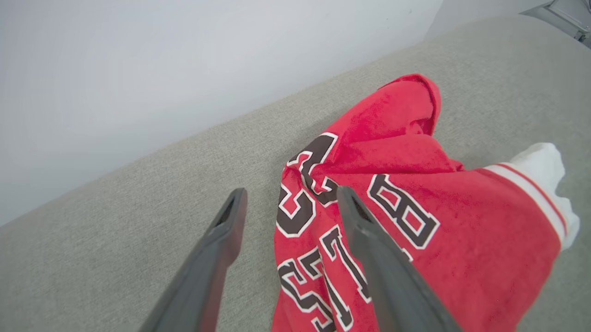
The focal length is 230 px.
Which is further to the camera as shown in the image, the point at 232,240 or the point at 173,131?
the point at 173,131

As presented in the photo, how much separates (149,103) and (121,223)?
18.1cm

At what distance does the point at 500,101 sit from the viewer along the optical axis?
1.012 ft

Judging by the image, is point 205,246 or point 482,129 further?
point 482,129

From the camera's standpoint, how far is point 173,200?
25.8 cm

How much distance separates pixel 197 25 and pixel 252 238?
0.27 m

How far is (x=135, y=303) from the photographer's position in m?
0.21

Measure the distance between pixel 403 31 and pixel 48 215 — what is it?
2.122 feet

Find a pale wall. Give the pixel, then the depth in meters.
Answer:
[138, 69], 0.292 meters

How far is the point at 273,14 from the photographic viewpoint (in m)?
0.32

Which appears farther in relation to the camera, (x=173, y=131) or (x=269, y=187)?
(x=173, y=131)

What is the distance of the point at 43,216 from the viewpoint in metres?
0.26

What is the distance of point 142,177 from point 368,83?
0.33m

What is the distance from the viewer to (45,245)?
0.800ft

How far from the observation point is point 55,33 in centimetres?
22.2

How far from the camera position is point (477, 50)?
14.67 inches

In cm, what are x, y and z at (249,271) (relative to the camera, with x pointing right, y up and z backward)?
(-4.3, -10.5, -21.4)

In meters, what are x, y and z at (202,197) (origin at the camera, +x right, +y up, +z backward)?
(-0.103, -0.042, -0.256)
